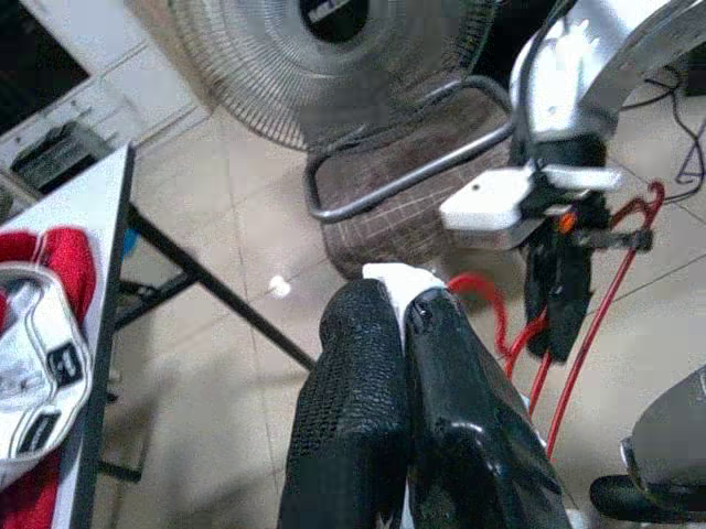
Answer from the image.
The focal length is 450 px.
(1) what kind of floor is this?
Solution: It's a pale, shiny tiled floor.
(2) Using depth, how far is the standing fan at 319,56 from pixel 438,108?
Solution: 28.8 cm
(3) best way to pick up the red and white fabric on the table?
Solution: pinch a loose fold gently
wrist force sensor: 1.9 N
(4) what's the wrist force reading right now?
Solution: The wrist force sensor reads 1.9 N.
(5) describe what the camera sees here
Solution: A black gripper points down over a tiled floor, with a fan at the top, a table holding red and white fabric on the left, and a robot arm holding something red and wiry on the right.
(6) Estimate, in the real 3D scene, the distance from pixel 3,446 to pixel 432,137.
Solution: 76.2 cm
